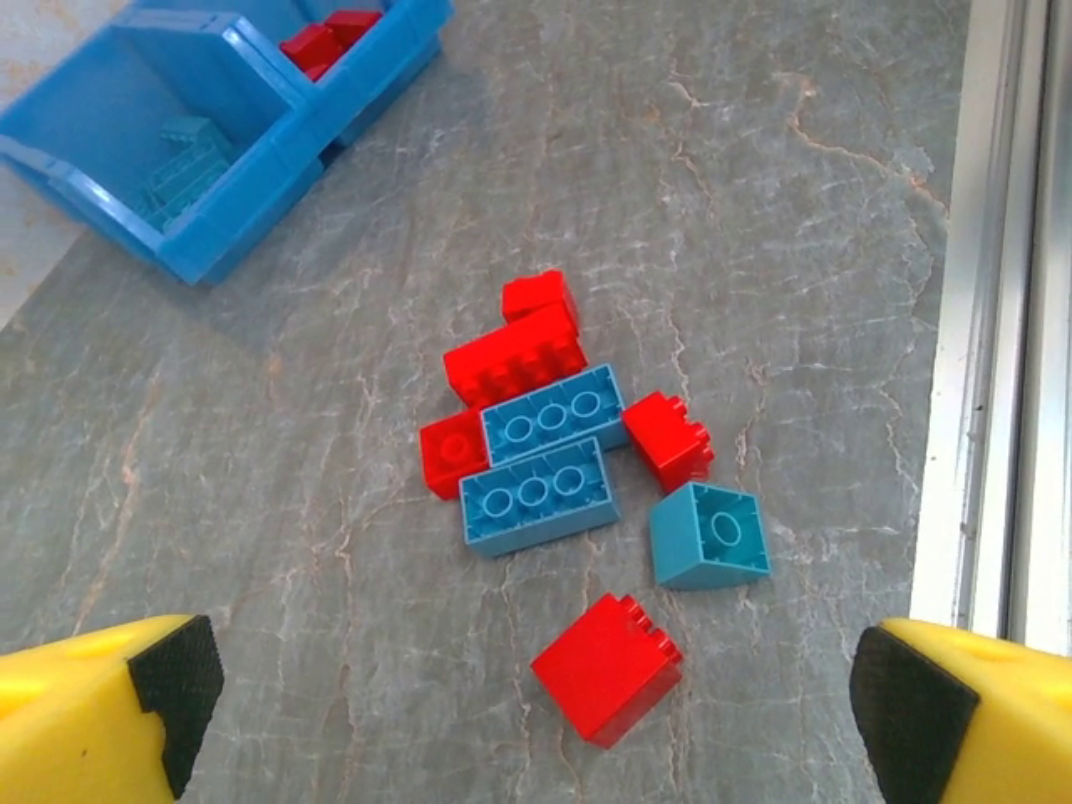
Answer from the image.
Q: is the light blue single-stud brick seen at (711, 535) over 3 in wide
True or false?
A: false
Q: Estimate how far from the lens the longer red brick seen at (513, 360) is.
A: 12.2 in
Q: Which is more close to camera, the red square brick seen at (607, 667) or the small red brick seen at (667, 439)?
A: the red square brick
